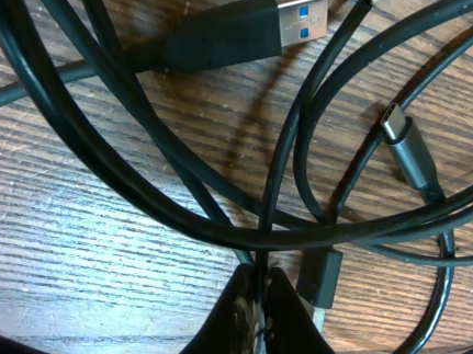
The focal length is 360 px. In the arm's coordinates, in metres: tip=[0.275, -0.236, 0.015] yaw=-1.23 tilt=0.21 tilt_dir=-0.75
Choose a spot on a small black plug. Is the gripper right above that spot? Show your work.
Small black plug: pixel (321, 275)
Spot straight below the gripper: (247, 232)
Offset right in the image ≈ 0.021 m
Offset up in the image ≈ -0.010 m
Image right, in the arm's axes = (cos(yaw), sin(yaw)) = (cos(-1.23), sin(-1.23)) = (0.334, -0.942)
Image up, in the arm's axes = (-sin(yaw), cos(yaw)) = (0.942, 0.334)
Move = offset right * image right + offset up * image up = 0.021 * (0.334, -0.942) + (-0.010) * (0.942, 0.334) = (-0.002, -0.023) m
Target = tip + move = (0.275, -0.236) + (-0.002, -0.023) = (0.273, -0.259) m
Length of the move = sqrt((-0.002)^2 + (-0.023)^2) = 0.023 m
Lined up (within 0.02 m)? 0.023 >= 0.02, so no
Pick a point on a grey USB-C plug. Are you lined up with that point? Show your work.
Grey USB-C plug: pixel (408, 148)
Spot straight below the gripper: (247, 232)
Offset right in the image ≈ 0.045 m
Offset up in the image ≈ 0.032 m
Image right, in the arm's axes = (cos(yaw), sin(yaw)) = (cos(-1.23), sin(-1.23)) = (0.334, -0.942)
Image up, in the arm's axes = (-sin(yaw), cos(yaw)) = (0.942, 0.334)
Move = offset right * image right + offset up * image up = 0.045 * (0.334, -0.942) + 0.032 * (0.942, 0.334) = (0.045, -0.032) m
Target = tip + move = (0.275, -0.236) + (0.045, -0.032) = (0.320, -0.268) m
Length of the move = sqrt(0.045^2 + (-0.032)^2) = 0.055 m
Lined up (within 0.02 m)? 0.055 >= 0.02, so no
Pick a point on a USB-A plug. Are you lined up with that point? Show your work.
USB-A plug: pixel (240, 26)
Spot straight below the gripper: (247, 232)
Offset right in the image ≈ -0.003 m
Offset up in the image ≈ 0.065 m
Image right, in the arm's axes = (cos(yaw), sin(yaw)) = (cos(-1.23), sin(-1.23)) = (0.334, -0.942)
Image up, in the arm's axes = (-sin(yaw), cos(yaw)) = (0.942, 0.334)
Move = offset right * image right + offset up * image up = -0.003 * (0.334, -0.942) + 0.065 * (0.942, 0.334) = (0.060, 0.025) m
Target = tip + move = (0.275, -0.236) + (0.060, 0.025) = (0.335, -0.211) m
Length of the move = sqrt(0.060^2 + 0.025^2) = 0.065 m
Lined up (within 0.02 m)? 0.065 >= 0.02, so no
